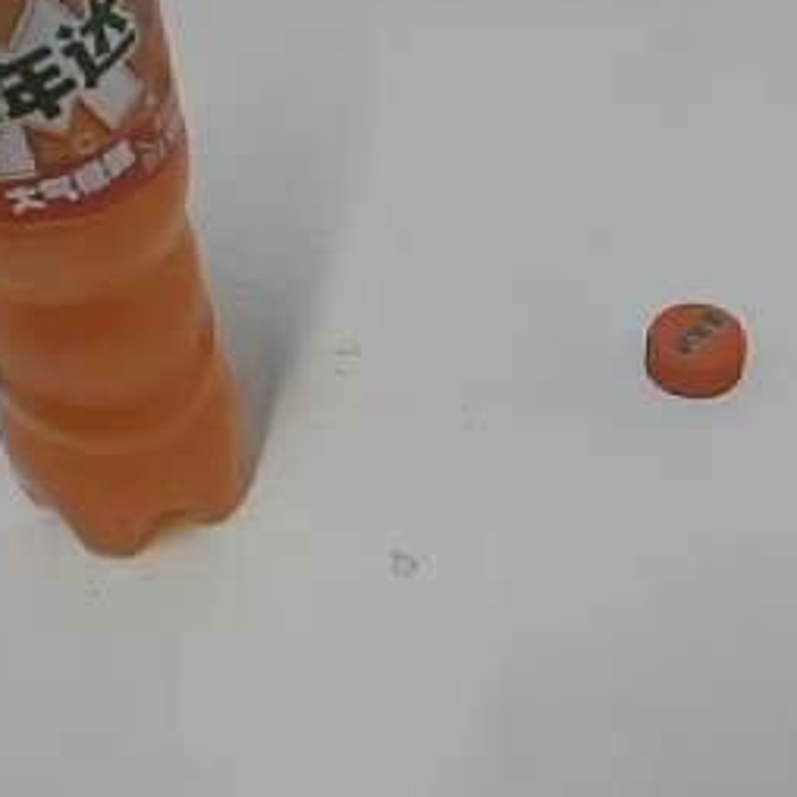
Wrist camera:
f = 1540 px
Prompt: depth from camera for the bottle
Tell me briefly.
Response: Close to 11.5 inches.

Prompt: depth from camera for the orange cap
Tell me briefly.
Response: Close to 17.8 inches.

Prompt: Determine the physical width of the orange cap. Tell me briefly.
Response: Best guess: 1.1 inches.

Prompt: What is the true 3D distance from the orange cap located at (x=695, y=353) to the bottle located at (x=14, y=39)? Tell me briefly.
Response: My estimate is 8.6 inches.

